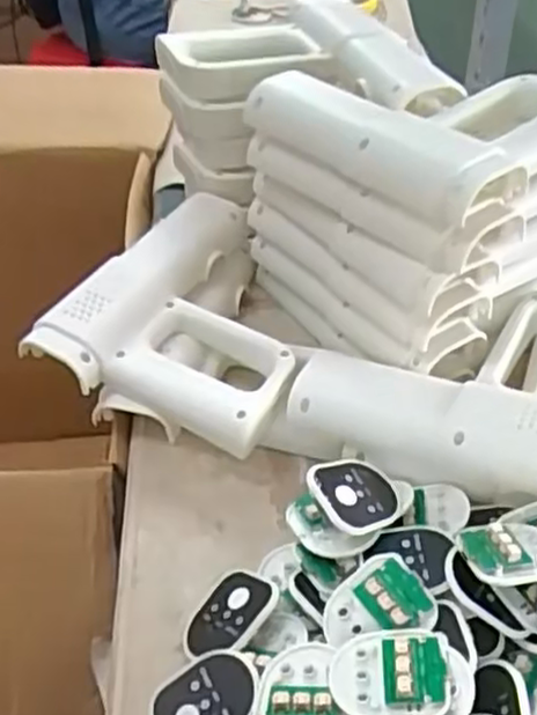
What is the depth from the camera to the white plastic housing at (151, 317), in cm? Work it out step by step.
Opposite edges: (38, 320), (258, 444)
Actual span parallel to the image plane ~ 18.5 cm
Span in the image = sqrt((258 - 38)**2 + (444 - 320)**2) = 253 px
Focal length ~ 810 px
Distance = focal length * actual span / span in the image = 810 * 18.5 / 253 = 59.2 cm
